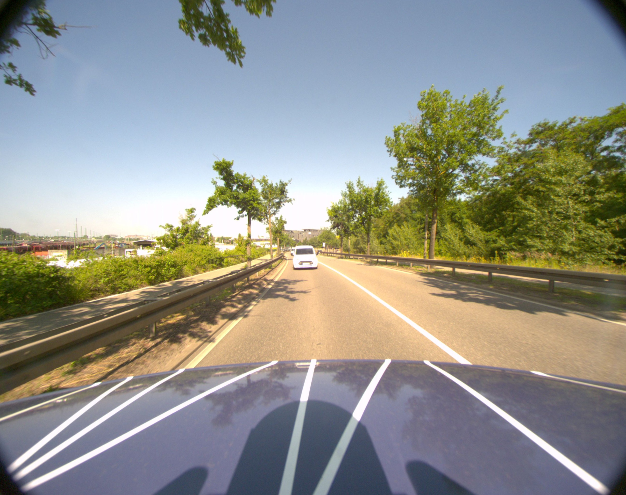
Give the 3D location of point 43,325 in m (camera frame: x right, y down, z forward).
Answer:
(-5.74, 1.59, 4.65)

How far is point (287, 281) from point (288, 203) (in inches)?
600

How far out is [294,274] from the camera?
14371mm

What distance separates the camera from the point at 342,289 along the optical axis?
878cm

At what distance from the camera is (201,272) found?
13.1 meters

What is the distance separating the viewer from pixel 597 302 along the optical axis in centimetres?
585

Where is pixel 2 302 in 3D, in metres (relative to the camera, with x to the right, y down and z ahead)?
(-6.53, 1.10, 4.60)

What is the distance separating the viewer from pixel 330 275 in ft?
43.6

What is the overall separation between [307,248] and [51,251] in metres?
107

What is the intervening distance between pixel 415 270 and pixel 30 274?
16204 millimetres

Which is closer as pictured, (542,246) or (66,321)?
(66,321)

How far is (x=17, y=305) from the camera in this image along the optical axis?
5.05m

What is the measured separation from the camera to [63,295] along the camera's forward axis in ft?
18.4

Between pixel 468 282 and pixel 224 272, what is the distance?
13.6 meters

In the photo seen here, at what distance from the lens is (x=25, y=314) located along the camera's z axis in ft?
15.7

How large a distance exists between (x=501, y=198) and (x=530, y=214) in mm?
11455

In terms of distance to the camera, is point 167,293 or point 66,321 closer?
point 66,321

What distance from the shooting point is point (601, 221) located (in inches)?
536

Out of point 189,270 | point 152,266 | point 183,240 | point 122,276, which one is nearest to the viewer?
point 122,276

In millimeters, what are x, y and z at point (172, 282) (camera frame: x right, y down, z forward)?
(-6431, 1481, 9967)

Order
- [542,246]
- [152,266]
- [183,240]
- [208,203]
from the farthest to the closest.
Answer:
[183,240] > [542,246] > [208,203] > [152,266]

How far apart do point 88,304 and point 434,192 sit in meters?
15.2
